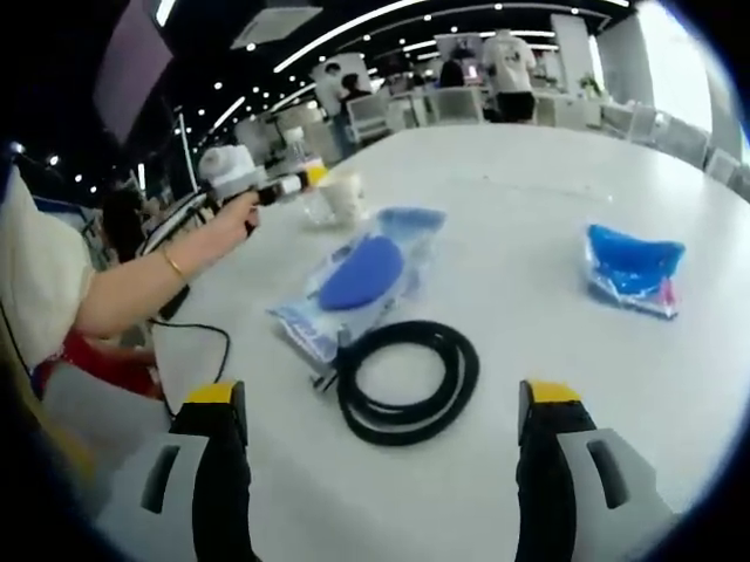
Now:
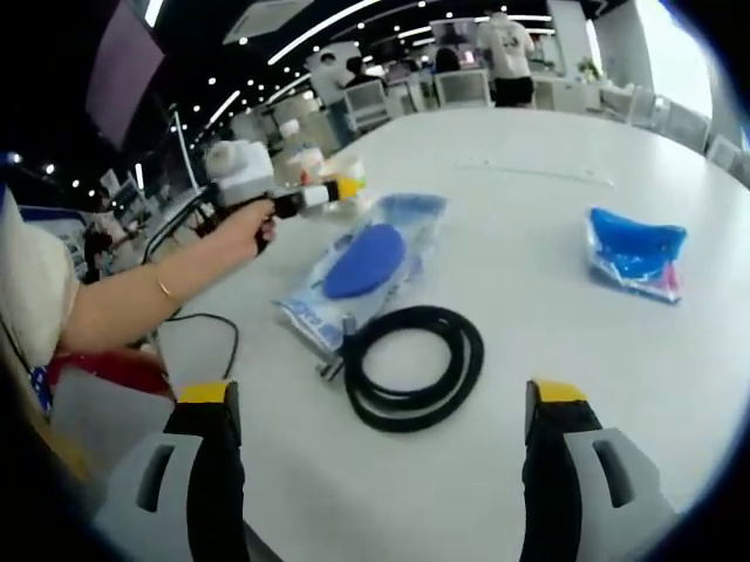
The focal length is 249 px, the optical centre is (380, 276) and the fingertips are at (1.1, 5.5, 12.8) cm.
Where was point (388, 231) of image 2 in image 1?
[386, 244]
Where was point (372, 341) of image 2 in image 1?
[367, 354]
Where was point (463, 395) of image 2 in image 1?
[457, 410]
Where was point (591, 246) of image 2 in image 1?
[588, 262]
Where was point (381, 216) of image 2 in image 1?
[379, 228]
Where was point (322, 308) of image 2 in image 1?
[318, 319]
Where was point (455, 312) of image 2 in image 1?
[450, 327]
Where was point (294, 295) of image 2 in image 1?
[290, 305]
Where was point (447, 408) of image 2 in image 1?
[440, 422]
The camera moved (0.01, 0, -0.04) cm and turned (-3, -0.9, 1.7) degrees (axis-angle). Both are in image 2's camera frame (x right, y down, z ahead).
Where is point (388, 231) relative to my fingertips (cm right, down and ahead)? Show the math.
In image 1: (386, 244)
Lens distortion: small
Corrected for the turn = (386, 244) rotated by (3, 0.9, -1.7) degrees = (389, 230)
Disparity in x = 389 - 388 = 1 px, too small to triangulate
Depth: about 28.7 cm
Right of the camera = (x - centre x) * depth / focal length = (388 - 380) * 28.7 / 249 = 0.9 cm
Down from the camera = (y - centre y) * depth / focal length = (231 - 276) * 28.7 / 249 = -5.2 cm
From the fingertips = (right, down, depth) - fingertips = (0.9, -5.2, 28.7) - (1.1, 5.5, 12.8) = (-0.2, -10.7, 15.9) cm
Would closing now pinch that exact spot? no
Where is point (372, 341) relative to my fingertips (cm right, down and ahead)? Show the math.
In image 1: (367, 354)
Lens distortion: small
Corrected for the turn = (367, 354) rotated by (3, 0.9, -1.7) degrees = (373, 340)
Disparity in x = 373 - 372 = 1 px, too small to triangulate
Depth: about 20.7 cm
Right of the camera = (x - centre x) * depth / focal length = (372 - 380) * 20.7 / 249 = -0.7 cm
Down from the camera = (y - centre y) * depth / focal length = (341 - 276) * 20.7 / 249 = 5.4 cm
From the fingertips = (right, down, depth) - fingertips = (-0.7, 5.4, 20.7) - (1.1, 5.5, 12.8) = (-1.8, -0.1, 7.9) cm
Would closing now pinch that exact spot? no
